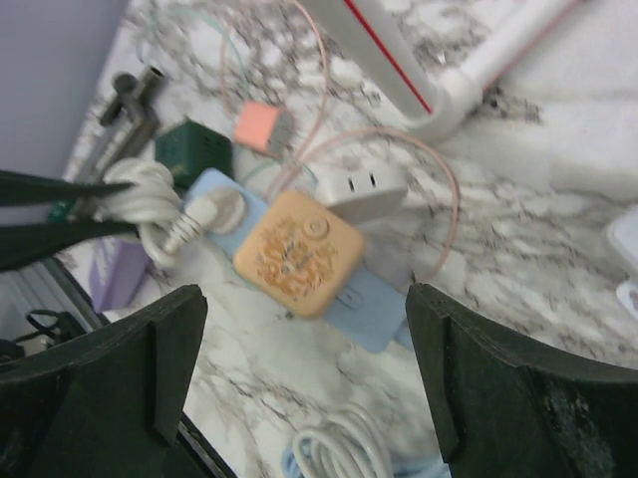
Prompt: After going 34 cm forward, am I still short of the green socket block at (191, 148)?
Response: No.

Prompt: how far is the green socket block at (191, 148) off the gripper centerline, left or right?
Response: 10.7 cm to the left.

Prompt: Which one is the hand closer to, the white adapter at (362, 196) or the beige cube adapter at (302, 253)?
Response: The beige cube adapter.

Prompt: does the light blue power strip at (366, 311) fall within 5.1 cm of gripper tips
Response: No.

